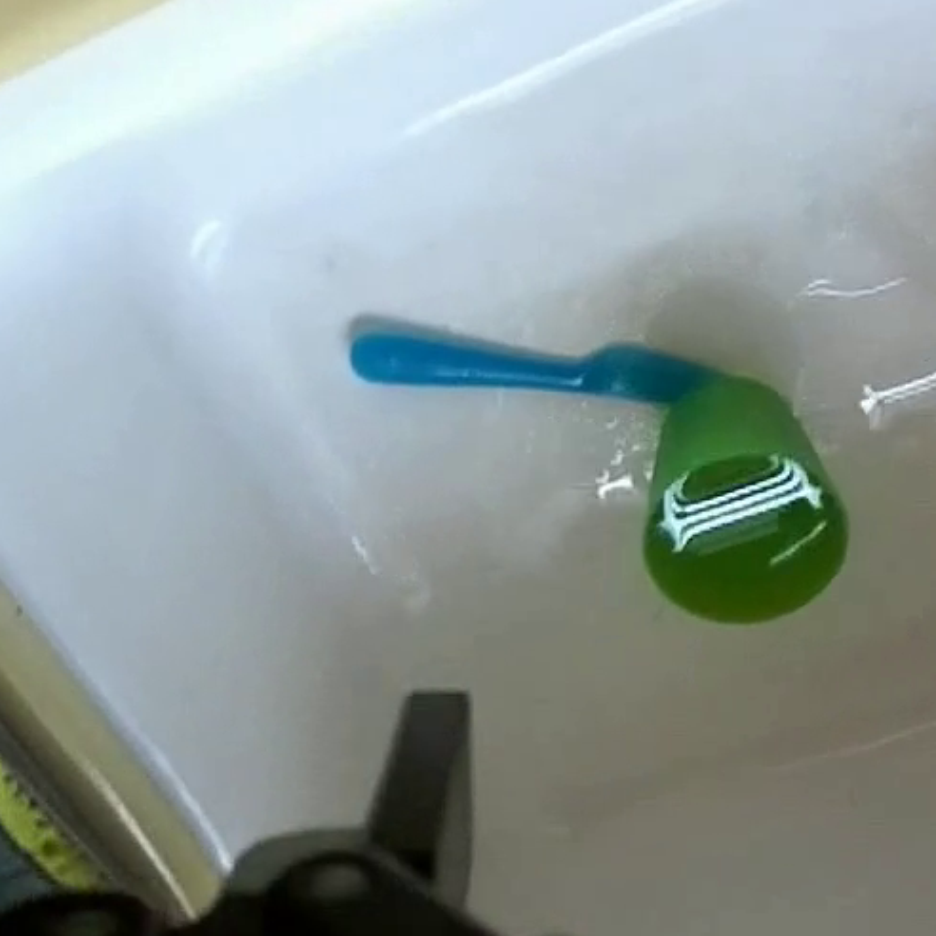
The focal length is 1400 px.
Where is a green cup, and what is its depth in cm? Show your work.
Pixel: (746, 510)
Edge pixels: (736, 623), (764, 387)
Apparent span = √((764 − 736)² + (623 − 387)²) = 238 px
Real span ≈ 9.4 cm
Depth = focal length × real span / apparent span = 1400 × 9.4 / 238 = 55.3 cm
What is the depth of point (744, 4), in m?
0.49
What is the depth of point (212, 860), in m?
0.52
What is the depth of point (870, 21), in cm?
49.6
